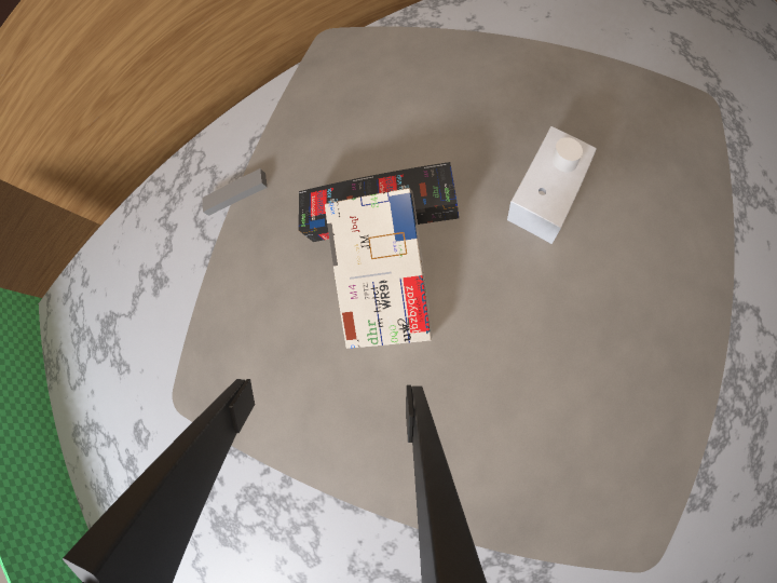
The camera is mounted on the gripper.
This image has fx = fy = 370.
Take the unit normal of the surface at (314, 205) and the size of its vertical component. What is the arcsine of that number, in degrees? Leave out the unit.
90
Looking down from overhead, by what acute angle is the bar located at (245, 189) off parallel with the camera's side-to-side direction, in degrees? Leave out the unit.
15
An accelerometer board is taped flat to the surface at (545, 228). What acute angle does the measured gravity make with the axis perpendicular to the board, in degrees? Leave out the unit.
90
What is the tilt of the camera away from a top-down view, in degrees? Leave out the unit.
18
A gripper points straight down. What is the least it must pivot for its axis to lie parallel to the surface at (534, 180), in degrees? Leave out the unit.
90
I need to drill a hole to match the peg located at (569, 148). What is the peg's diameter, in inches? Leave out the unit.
0.7
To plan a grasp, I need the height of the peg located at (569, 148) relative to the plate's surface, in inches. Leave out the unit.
0.6
